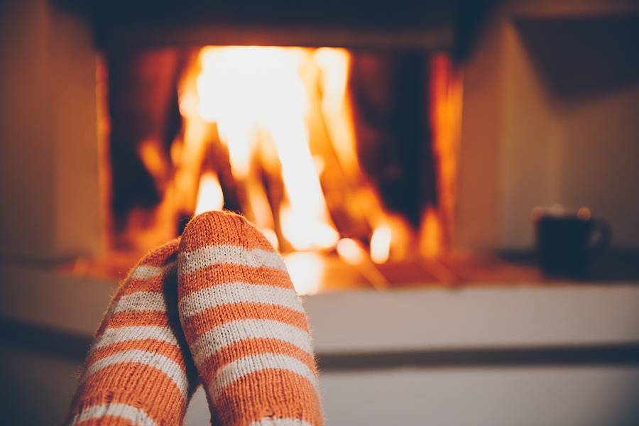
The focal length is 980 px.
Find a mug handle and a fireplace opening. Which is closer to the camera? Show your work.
Mug handle: at (600, 236), depth ≈ 149.0 cm
Fireplace opening: at (286, 153), depth ≈ 167.5 cm
Compare the depths: 149.0 < 167.5
Closer to the camera: mug handle
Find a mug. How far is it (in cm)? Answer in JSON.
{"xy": [570, 241], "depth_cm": 145.9}
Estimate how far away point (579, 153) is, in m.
1.650
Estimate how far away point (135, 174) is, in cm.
165.4
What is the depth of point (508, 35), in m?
1.550
